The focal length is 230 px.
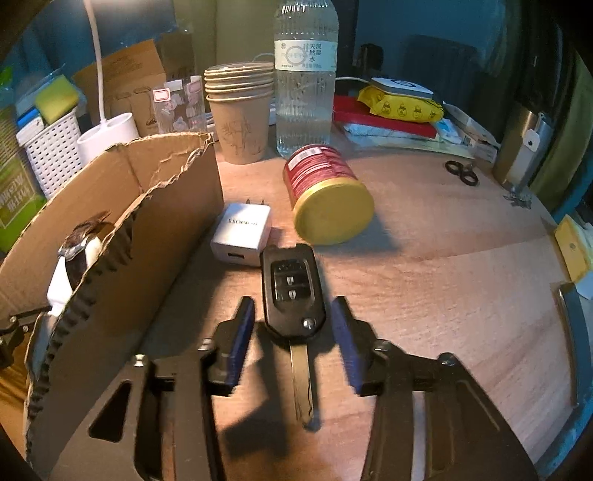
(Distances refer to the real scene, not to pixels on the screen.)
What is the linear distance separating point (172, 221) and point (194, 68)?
34.1 centimetres

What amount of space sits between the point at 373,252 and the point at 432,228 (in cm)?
7.6

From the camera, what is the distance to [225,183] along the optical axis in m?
0.223

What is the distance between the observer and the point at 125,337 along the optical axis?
92mm

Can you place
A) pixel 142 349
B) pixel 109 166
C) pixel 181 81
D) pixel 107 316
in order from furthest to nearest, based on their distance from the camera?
1. pixel 181 81
2. pixel 109 166
3. pixel 142 349
4. pixel 107 316

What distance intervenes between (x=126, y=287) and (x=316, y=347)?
0.355ft

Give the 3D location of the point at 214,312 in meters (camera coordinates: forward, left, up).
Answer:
(0.132, 0.049, -0.044)

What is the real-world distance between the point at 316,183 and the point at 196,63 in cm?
35.4

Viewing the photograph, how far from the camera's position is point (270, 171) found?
9.30 inches

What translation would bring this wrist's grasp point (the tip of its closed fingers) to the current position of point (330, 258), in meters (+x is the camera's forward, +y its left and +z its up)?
(0.033, -0.025, 0.025)

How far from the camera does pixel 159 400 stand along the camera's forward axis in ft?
0.184

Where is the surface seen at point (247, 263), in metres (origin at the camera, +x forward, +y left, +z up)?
(0.155, 0.031, -0.015)

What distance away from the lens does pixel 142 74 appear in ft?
0.604

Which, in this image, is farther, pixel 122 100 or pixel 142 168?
pixel 122 100

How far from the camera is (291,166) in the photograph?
163 millimetres

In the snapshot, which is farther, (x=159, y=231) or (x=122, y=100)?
(x=122, y=100)

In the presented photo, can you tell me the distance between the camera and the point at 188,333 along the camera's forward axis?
0.397 feet

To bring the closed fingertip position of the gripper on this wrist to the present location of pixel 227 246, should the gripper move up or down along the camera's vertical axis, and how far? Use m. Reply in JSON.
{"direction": "up", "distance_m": 0.033}

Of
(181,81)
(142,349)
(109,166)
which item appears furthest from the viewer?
(181,81)

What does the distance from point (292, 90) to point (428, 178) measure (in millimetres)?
193

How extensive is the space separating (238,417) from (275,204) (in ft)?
0.547

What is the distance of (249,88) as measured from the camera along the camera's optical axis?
0.574ft

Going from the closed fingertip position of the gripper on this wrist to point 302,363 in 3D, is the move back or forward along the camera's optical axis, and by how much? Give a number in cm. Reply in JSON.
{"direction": "back", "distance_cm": 2.7}

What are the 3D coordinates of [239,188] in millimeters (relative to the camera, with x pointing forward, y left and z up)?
(216, 53, 52)

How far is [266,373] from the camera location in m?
0.110

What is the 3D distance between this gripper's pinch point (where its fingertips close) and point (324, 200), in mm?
65
